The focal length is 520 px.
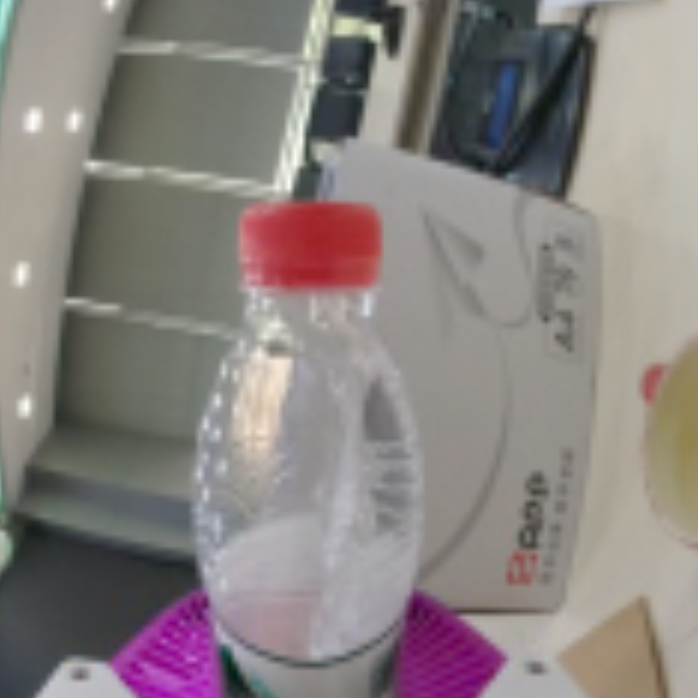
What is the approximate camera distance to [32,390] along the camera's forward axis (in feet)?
13.692

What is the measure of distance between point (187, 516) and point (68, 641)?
5.307 feet

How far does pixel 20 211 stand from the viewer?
330.8 cm

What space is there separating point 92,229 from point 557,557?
529.1cm

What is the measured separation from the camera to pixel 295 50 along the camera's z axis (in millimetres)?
4528

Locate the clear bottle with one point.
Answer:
(313, 527)

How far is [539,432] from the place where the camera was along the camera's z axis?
34.4 cm

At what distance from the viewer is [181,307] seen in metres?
4.952

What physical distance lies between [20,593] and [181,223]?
3.645 metres

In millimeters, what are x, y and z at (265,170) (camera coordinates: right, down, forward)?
(-775, -1731, 4768)

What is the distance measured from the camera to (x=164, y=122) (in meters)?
4.538

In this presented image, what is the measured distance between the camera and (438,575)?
0.312m

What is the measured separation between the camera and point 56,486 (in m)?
4.147

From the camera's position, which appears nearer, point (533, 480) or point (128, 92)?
point (533, 480)

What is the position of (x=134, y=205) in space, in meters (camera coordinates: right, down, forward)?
(-2.075, -1.440, 4.683)

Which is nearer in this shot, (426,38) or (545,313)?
(545,313)

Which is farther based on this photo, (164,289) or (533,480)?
(164,289)

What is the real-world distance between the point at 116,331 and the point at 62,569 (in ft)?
7.979
